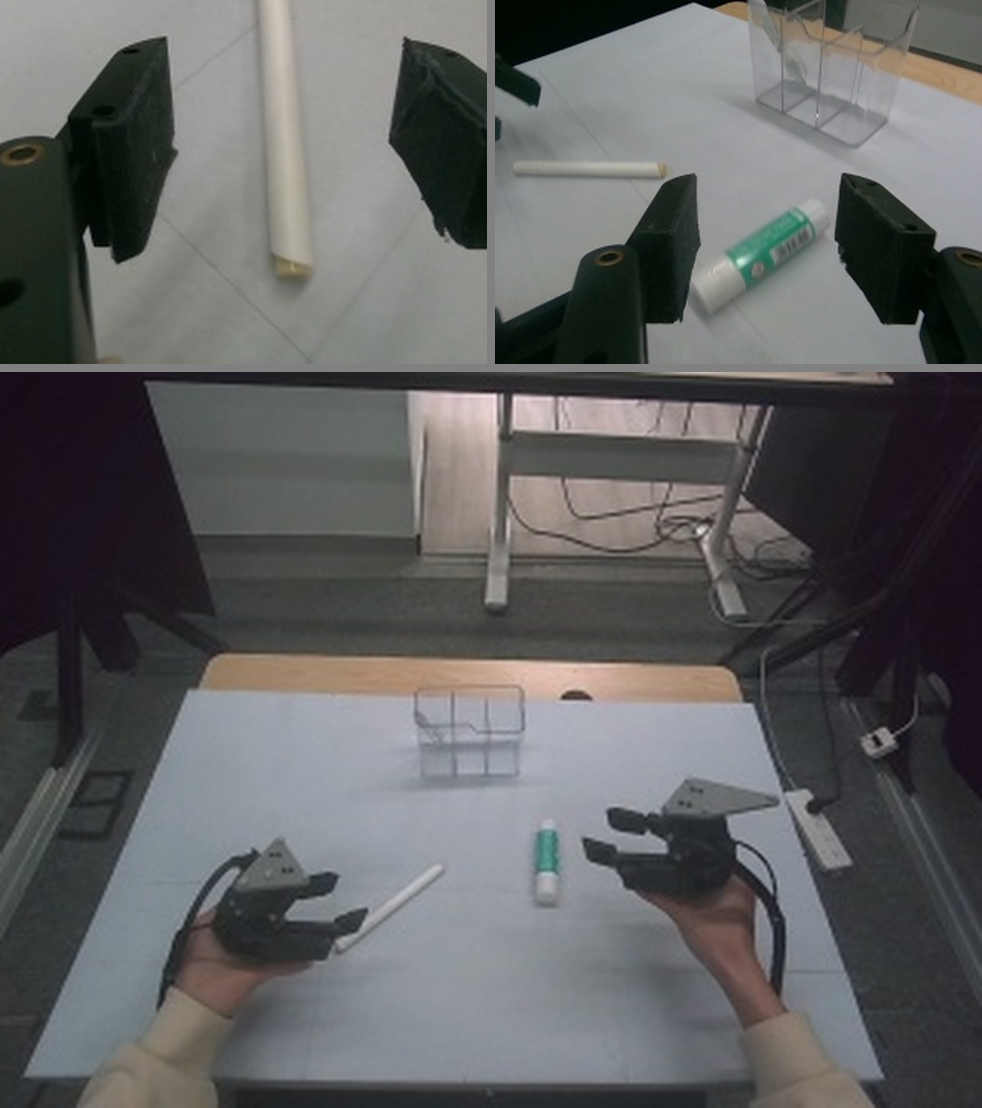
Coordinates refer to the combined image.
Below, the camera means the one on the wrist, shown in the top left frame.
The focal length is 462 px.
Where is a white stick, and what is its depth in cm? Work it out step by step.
Pixel: (281, 109)
Endpoints: (265, 104), (299, 102)
Span in pixels = √((299 − 265)² + (104 − 102)²) = 34 px
Physical span ≈ 1.2 cm
Distance = focal length × physical span / span in pixels = 462 × 1.2 / 34 = 16.3 cm
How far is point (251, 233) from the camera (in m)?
0.144
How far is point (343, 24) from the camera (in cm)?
18.8
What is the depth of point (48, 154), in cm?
7.5
